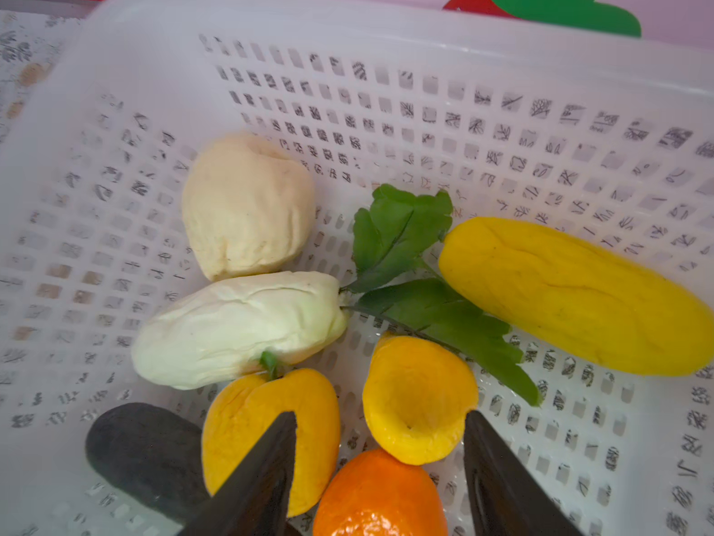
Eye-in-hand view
Which would a vertical shutter slit moving right-to-left across the frame expose last, the yellow toy fruit seen at (597, 304) or the yellow round fruit seen at (247, 406)? Answer in JSON.
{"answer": "the yellow round fruit"}

If the image were rotated 180 degrees in its own plane, which side of the orange fruit seen at (380, 499) would the yellow toy fruit seen at (597, 304) be on, right or left? Answer in JSON.
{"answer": "left"}

To come at the yellow round fruit seen at (247, 406) from its side facing the gripper, should you approach it from its left or right, in the camera's view? Answer in JSON.
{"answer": "right"}

Cropping away the lower part of the picture bit by bit, which of the yellow toy fruit seen at (597, 304) or the yellow round fruit seen at (247, 406) is the last to remain? Answer in JSON.
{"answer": "the yellow toy fruit"}

